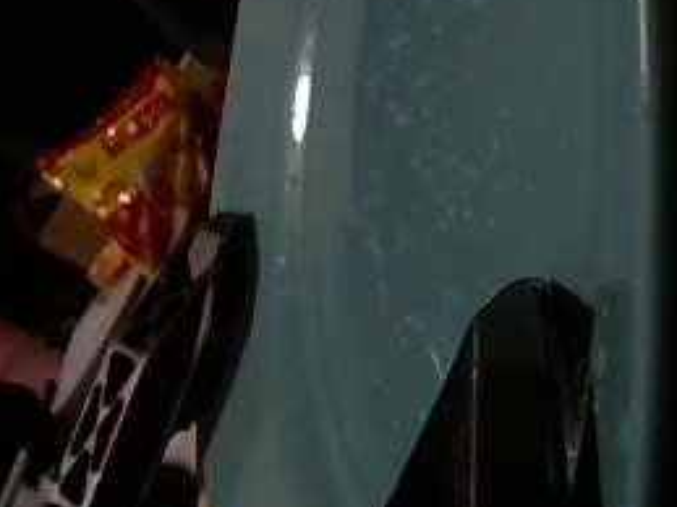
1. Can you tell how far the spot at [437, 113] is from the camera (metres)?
0.18 metres
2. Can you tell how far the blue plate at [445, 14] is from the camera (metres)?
0.18 metres
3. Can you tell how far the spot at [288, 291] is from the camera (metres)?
0.23 metres
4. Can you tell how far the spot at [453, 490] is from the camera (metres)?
0.08 metres
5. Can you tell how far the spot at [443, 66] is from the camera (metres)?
0.17 metres
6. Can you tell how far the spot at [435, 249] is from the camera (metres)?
0.17 metres
